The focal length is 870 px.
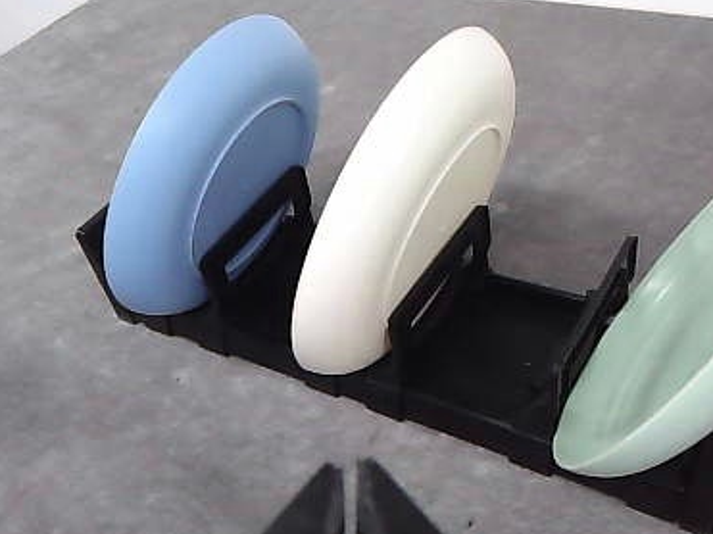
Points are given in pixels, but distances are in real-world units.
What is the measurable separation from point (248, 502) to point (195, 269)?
13.8 cm

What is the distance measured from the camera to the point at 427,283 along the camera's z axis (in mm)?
471

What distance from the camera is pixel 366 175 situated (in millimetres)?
388

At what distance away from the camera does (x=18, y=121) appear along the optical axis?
85.9 centimetres

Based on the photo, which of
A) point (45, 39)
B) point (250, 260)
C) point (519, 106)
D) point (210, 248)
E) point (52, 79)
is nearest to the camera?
point (210, 248)

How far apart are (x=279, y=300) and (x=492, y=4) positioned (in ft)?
1.413

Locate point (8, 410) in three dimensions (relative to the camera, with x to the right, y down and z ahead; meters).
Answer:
(-0.224, 0.092, 0.558)

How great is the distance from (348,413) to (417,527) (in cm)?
41.6

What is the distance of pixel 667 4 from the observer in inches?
30.45

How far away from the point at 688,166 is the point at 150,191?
0.378 meters

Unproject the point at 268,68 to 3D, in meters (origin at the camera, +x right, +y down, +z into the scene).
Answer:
(-0.050, -0.113, 0.494)

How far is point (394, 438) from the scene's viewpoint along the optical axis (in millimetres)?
485

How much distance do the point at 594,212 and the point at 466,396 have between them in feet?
0.601

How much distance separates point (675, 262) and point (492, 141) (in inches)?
4.79

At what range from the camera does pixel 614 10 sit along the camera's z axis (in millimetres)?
796

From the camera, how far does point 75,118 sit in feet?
2.764

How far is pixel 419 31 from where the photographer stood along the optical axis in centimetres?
84.0

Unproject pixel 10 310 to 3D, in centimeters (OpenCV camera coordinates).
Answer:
(-25.5, 3.2, 63.8)

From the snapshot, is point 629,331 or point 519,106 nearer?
point 629,331

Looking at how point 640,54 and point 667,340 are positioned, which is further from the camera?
point 640,54

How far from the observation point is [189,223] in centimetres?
48.2

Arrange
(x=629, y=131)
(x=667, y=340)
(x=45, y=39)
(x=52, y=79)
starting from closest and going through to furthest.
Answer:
(x=667, y=340), (x=629, y=131), (x=52, y=79), (x=45, y=39)

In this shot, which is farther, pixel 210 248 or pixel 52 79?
pixel 52 79
